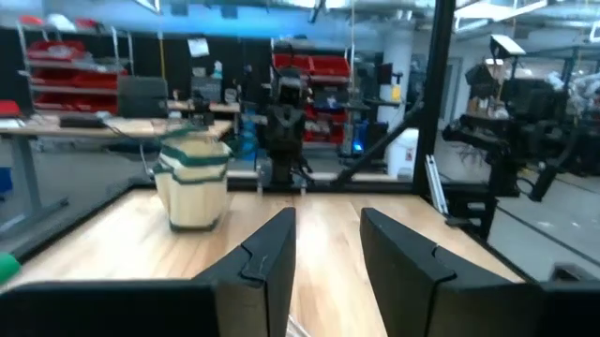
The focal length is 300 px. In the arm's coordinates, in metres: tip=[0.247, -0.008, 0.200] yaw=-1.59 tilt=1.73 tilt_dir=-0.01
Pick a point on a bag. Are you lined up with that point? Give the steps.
Bag: pixel (190, 168)
Going straight down, the gripper lands: below the picture
Offset right in the picture ~ -0.191 m
Offset up in the picture ~ 0.379 m
Picture right, in the arm's axes = (cos(yaw), sin(yaw)) = (cos(-1.59), sin(-1.59)) = (-0.019, -1.000)
Picture up, in the arm's axes = (-sin(yaw), cos(yaw)) = (1.000, -0.019)
Move = offset right * picture right + offset up * picture up = -0.191 * (-0.019, -1.000) + 0.379 * (1.000, -0.019) = (0.383, 0.184) m
New position = tip + move = (0.247, -0.008) + (0.383, 0.184) = (0.630, 0.176) m
Length of the move = sqrt(0.383**2 + 0.184**2) = 0.425 m
Lined up (within 0.02 m)? 0.425 >= 0.02, so no
